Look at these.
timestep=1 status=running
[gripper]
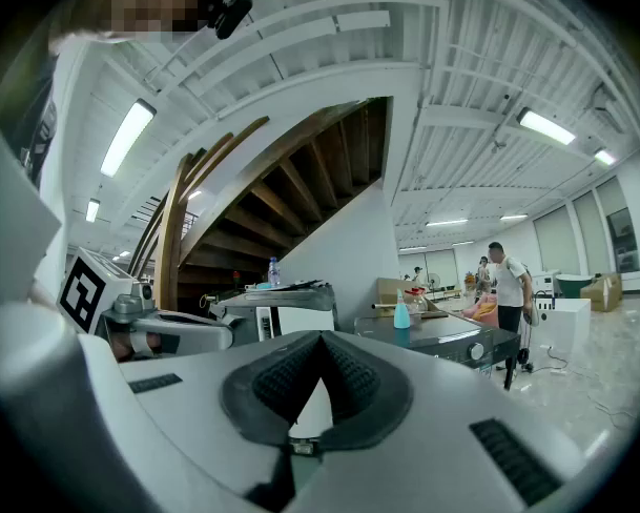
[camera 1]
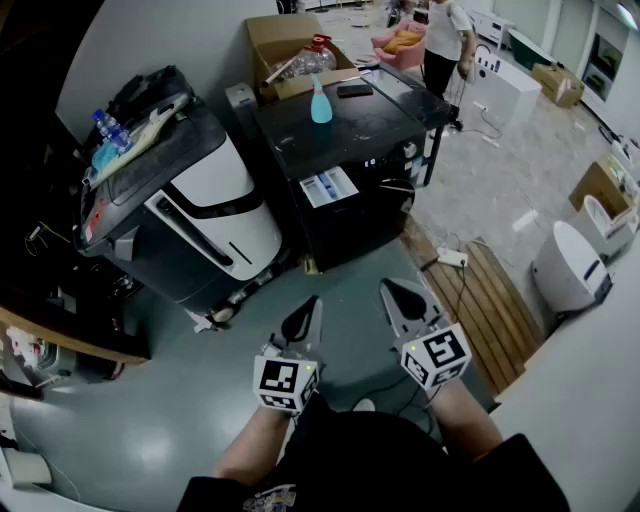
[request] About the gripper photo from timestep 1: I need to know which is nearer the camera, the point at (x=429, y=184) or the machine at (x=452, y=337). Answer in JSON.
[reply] {"result": "machine at (x=452, y=337)"}
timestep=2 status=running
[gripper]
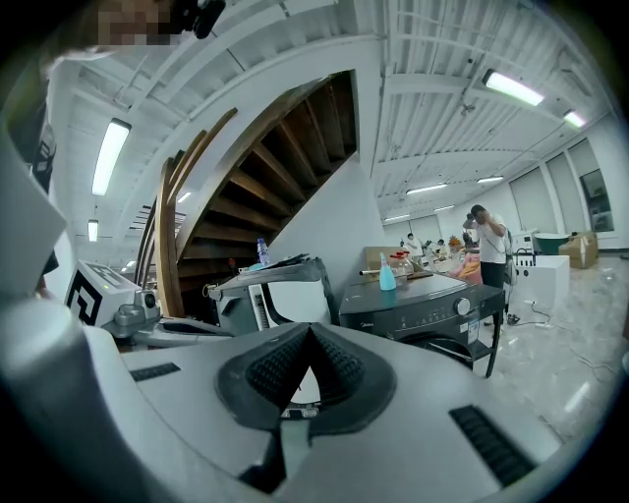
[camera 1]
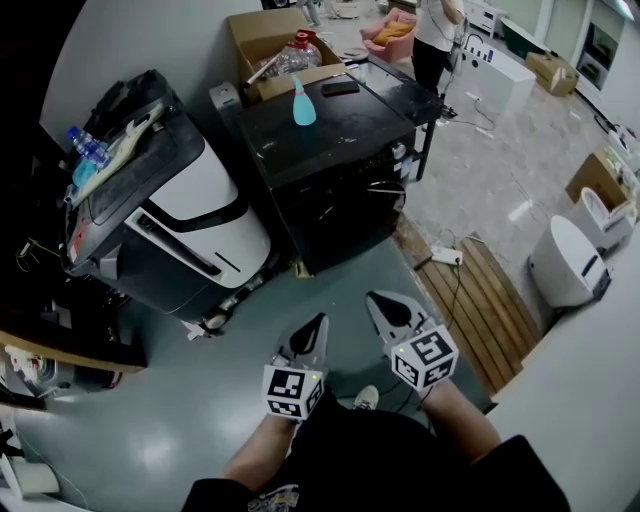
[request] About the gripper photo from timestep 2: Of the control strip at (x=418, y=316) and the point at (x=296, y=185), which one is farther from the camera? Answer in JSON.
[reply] {"result": "point at (x=296, y=185)"}
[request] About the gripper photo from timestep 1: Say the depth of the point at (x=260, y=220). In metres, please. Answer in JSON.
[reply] {"result_m": 1.52}
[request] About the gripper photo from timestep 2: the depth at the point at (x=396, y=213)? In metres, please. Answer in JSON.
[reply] {"result_m": 4.24}
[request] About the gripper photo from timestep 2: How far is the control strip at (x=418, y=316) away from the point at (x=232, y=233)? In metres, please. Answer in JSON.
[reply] {"result_m": 1.71}
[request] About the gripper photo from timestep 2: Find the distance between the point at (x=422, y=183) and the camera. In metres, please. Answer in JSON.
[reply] {"result_m": 3.37}
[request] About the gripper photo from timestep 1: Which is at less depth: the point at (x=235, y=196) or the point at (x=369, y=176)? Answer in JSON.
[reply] {"result": "point at (x=235, y=196)"}
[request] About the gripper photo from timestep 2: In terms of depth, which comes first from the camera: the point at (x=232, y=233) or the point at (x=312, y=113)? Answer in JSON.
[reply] {"result": "point at (x=312, y=113)"}
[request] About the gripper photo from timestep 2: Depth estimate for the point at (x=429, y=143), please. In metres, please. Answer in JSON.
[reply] {"result_m": 1.86}
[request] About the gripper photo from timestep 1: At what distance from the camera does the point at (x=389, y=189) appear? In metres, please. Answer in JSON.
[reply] {"result_m": 2.15}
